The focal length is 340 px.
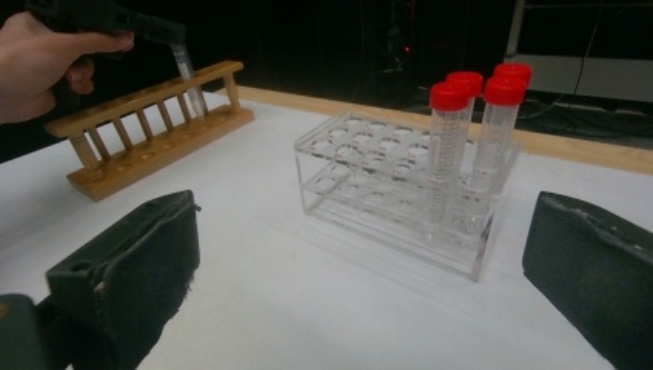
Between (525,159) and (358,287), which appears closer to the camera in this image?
(358,287)

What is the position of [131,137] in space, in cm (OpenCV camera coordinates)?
(-28.7, -6.9, 49.3)

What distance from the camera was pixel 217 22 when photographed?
1.452 meters

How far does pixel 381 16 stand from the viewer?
189.9cm

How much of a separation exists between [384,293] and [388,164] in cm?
9.0

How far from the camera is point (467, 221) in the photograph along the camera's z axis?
0.210 meters

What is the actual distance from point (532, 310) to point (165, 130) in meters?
0.506

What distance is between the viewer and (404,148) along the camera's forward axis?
0.827ft

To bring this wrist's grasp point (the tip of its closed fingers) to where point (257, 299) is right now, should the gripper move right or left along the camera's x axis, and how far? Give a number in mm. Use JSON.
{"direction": "left", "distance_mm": 57}

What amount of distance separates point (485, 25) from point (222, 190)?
151.0 centimetres

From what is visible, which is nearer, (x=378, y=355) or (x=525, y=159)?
(x=378, y=355)

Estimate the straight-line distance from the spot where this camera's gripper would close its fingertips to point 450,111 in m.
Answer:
0.107

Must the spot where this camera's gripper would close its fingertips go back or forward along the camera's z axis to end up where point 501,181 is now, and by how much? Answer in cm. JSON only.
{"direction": "forward", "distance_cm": 8.9}

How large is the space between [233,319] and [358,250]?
104 millimetres

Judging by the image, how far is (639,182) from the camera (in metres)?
0.299

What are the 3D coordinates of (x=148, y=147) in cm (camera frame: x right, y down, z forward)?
(-22.6, -4.8, 42.6)

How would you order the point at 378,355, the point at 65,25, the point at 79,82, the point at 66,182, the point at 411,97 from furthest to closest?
the point at 411,97 → the point at 66,182 → the point at 79,82 → the point at 65,25 → the point at 378,355

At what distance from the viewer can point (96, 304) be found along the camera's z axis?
0.187 ft

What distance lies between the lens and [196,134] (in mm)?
447

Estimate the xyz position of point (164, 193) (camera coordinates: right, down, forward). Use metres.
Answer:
(-0.176, 0.010, 0.362)

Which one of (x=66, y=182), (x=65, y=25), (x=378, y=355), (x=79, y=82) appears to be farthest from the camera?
(x=66, y=182)

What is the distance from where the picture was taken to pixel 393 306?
0.221 metres

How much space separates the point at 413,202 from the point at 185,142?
316 millimetres

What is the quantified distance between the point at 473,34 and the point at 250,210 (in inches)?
59.51

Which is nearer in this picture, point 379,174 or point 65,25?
point 379,174

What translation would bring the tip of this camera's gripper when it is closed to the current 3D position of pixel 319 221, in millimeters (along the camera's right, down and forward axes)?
(-14, 26, 187)

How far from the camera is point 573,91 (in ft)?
4.606
